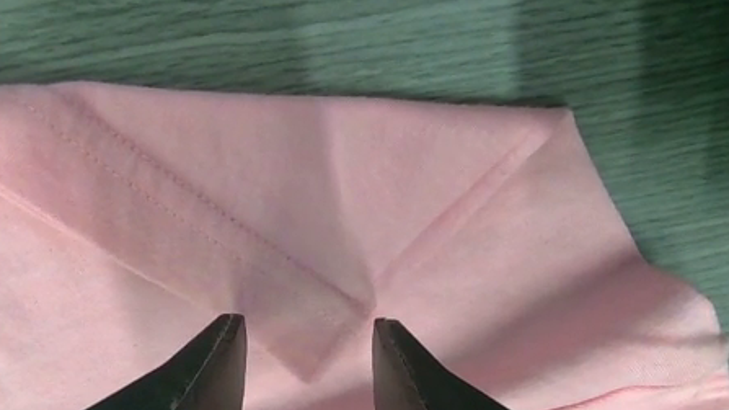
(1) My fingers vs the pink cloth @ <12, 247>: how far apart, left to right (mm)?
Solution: 70 mm left or so.
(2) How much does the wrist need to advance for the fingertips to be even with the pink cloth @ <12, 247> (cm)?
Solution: Approx. 1.6 cm.
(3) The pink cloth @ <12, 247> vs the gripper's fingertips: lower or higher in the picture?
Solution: In the picture, the pink cloth @ <12, 247> appears higher than the gripper's fingertips.
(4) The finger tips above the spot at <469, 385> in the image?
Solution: Yes.
